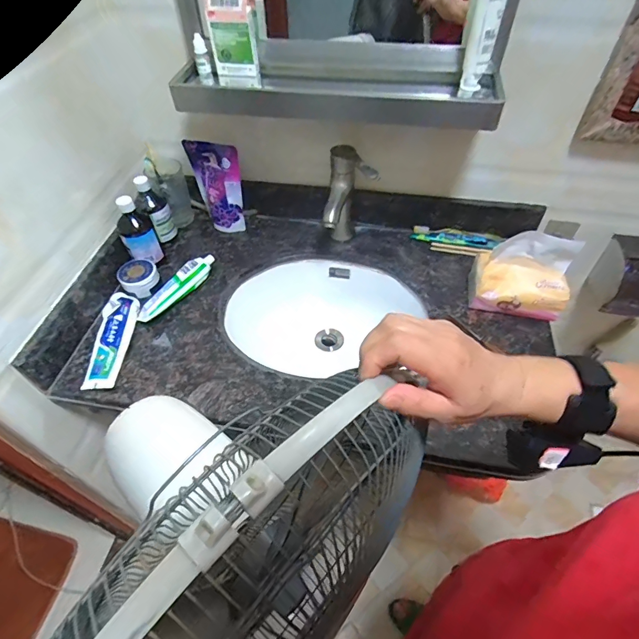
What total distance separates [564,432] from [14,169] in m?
0.78

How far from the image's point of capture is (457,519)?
4.671 ft

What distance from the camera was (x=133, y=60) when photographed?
756 millimetres

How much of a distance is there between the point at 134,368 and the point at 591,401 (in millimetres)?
630

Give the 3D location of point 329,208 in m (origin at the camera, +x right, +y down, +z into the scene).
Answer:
(0.018, -0.201, 0.739)

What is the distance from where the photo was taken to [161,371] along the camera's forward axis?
2.204 ft

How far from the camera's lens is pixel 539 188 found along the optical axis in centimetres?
80.1

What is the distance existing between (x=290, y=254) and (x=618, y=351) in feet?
3.09

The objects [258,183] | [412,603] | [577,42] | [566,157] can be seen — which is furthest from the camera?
[412,603]

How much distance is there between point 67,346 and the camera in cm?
68.6

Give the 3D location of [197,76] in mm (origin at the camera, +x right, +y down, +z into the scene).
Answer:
(-212, -423, 714)

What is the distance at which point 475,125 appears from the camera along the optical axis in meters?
0.60

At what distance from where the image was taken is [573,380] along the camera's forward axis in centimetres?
31.2

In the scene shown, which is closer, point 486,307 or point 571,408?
point 571,408

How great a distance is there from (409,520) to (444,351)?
1303mm

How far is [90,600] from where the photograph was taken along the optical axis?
28.6 centimetres

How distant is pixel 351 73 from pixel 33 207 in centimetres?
56.6

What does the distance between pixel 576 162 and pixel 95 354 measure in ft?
3.03

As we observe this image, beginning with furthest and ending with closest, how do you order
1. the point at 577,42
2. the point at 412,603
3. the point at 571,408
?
1. the point at 412,603
2. the point at 577,42
3. the point at 571,408

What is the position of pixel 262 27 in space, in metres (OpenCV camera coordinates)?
(-0.095, -0.489, 0.685)

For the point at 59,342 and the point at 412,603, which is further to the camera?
the point at 412,603

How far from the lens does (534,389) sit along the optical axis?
308mm

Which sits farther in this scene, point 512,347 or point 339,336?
point 339,336
